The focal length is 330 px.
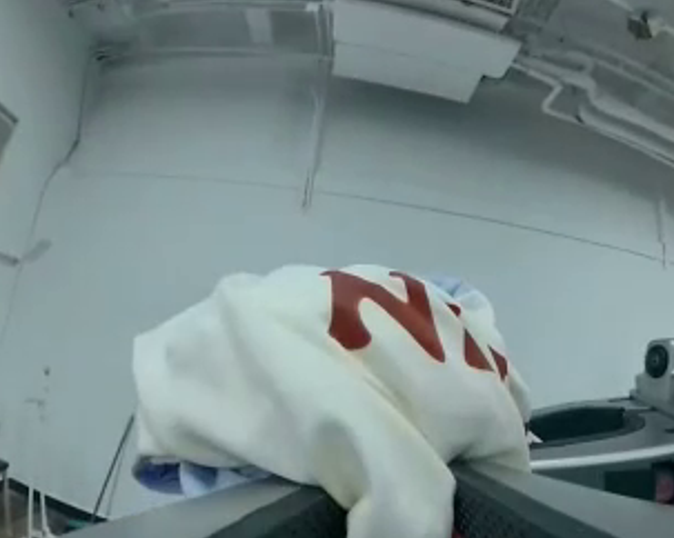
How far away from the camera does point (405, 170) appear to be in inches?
79.52

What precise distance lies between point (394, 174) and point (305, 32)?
49.62 inches

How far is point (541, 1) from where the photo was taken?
1.545m

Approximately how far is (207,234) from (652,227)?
10.294ft

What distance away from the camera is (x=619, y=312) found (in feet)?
5.746

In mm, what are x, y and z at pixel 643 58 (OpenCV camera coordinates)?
(2279, -1741, 1746)

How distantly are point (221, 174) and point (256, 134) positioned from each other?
0.339 metres

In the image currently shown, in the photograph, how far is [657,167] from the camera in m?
2.049

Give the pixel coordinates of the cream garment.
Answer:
(348, 423)

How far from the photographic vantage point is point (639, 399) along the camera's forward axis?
0.131 meters

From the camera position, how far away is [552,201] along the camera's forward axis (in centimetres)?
196.6

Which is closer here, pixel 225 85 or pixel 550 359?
pixel 550 359

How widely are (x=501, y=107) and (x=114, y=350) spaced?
294.2cm

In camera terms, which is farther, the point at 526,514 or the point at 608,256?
the point at 608,256

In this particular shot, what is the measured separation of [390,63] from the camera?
1805mm

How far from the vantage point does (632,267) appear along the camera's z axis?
6.001ft

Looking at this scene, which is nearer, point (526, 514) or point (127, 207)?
point (526, 514)

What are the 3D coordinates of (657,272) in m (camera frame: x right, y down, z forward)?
(2.340, -0.029, 1.812)
